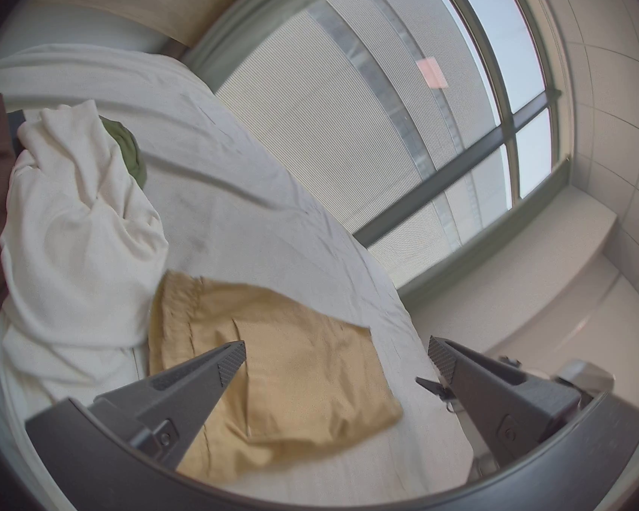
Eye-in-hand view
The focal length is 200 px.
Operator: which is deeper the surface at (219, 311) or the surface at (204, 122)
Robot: The surface at (204, 122).
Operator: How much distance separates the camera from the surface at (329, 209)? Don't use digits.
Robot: One hundred thirty-one centimetres.
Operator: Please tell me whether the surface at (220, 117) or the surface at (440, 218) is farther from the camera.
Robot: The surface at (440, 218).
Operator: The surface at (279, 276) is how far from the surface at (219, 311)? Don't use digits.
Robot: Nineteen centimetres.
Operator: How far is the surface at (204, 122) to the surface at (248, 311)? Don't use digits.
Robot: Fifty-eight centimetres.
